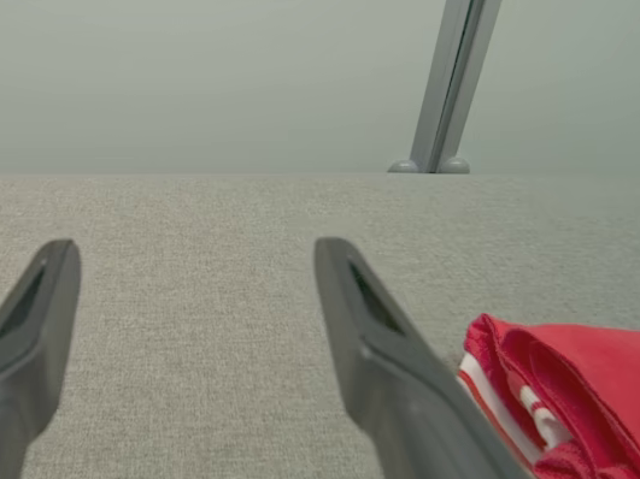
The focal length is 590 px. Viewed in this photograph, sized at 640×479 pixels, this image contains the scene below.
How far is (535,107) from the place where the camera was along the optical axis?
825 mm

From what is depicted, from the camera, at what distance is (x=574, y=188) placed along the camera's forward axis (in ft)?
1.647

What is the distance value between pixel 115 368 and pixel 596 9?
74.0cm

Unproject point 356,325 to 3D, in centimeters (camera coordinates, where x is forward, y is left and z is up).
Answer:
(8.9, -0.5, -1.2)

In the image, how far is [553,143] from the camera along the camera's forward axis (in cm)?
85.9

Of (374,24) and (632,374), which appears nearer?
(632,374)

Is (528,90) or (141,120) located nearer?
(141,120)

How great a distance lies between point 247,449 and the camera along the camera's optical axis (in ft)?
0.803

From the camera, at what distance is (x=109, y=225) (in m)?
0.378

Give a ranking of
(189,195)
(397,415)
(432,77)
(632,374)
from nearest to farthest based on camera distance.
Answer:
(397,415)
(632,374)
(189,195)
(432,77)

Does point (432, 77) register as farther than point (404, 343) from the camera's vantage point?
Yes

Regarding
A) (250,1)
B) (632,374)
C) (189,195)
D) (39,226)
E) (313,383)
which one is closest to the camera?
(632,374)

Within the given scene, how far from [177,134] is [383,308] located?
67.8cm

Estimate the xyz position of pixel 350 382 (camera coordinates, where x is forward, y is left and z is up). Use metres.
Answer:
(0.089, -0.004, -0.021)

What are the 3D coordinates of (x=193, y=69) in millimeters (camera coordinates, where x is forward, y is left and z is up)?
(689, 150, 206)

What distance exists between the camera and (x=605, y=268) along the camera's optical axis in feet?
1.287

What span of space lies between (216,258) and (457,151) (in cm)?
55.6

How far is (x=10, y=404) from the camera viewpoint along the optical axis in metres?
0.067

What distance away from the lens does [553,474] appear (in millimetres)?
228

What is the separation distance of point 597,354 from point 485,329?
0.049 m

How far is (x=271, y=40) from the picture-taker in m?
0.691

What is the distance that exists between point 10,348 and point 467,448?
2.23 inches

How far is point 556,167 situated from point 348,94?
32.6 centimetres
